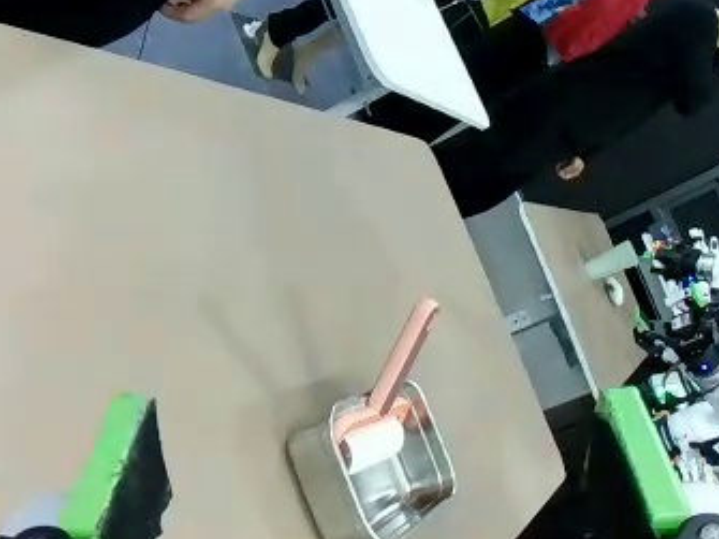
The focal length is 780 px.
What is the distance between the camera and point (713, 183)?
Answer: 369.4 centimetres
From the camera, how far is point (522, 400)?
Answer: 114.0 centimetres
Does point (204, 516) appear closer to the camera than point (174, 202) in this picture?
Answer: Yes
In this image, is point (185, 421) over 100 centimetres away from the camera?
Answer: No
which is deeper point (514, 409) or point (11, 338)
Answer: Point (514, 409)
What's the straight distance from point (514, 409) over to point (11, 338)?
Answer: 80.5 centimetres
Quick check: how far is point (204, 516) from point (713, 183)?
Answer: 374.6 centimetres
